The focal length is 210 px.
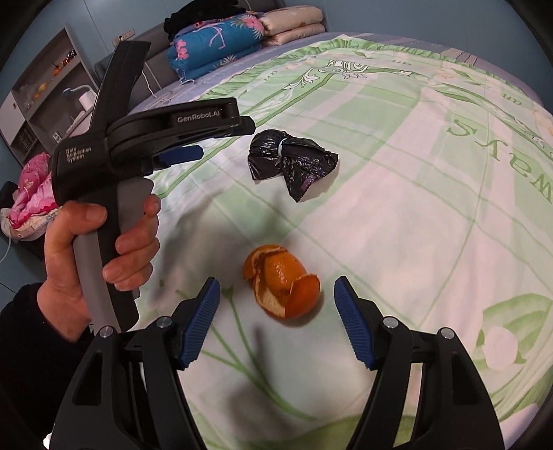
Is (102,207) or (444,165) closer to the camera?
(102,207)

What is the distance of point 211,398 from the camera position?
12.4 centimetres

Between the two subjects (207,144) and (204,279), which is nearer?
(204,279)

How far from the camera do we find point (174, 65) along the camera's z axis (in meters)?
1.084

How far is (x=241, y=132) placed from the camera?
0.581 feet

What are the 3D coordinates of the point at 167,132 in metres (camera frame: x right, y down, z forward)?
(-0.064, -0.053, 0.102)

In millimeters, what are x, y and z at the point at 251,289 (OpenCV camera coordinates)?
(-23, 57, 181)

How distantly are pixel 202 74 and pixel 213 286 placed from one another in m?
1.449

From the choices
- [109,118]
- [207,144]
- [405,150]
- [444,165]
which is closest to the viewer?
[109,118]

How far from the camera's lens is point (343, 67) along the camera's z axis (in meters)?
0.452

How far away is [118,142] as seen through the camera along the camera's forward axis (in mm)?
85

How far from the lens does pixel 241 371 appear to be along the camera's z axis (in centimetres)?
13.8

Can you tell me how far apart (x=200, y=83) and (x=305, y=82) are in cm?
75.5

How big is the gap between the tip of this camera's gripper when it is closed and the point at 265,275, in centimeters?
3.0

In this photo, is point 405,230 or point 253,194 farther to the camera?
point 253,194

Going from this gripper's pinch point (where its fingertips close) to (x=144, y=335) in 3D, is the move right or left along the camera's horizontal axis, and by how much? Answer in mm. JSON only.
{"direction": "left", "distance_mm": 54}

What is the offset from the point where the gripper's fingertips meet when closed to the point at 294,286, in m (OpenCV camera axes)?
(0.010, 0.005, 0.009)

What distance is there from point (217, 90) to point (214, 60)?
0.685 meters

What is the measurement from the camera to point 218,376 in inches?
5.40

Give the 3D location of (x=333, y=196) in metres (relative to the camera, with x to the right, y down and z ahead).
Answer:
(0.058, -0.030, 0.219)

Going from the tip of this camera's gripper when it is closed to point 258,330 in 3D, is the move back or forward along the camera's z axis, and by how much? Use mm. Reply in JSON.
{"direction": "forward", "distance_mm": 28}

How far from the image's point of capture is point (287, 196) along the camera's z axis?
0.236 metres

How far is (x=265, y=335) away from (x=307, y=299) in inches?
1.95

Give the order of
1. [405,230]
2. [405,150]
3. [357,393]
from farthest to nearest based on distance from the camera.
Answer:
[405,150]
[405,230]
[357,393]

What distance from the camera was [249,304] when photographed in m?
0.173

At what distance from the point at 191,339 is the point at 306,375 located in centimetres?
10.0

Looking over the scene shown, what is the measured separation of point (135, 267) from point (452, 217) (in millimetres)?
281
